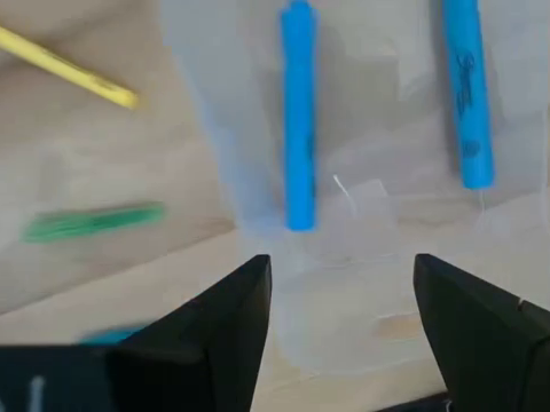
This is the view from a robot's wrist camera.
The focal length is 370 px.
### With x growing to the right, is centre_x minus the blue marker at 463,30's x less than zero?
yes

### If a finger tracing straight across the picture must touch the yellow marker at 99,87 before the blue marker at 463,30, does it start from the right or left?
left

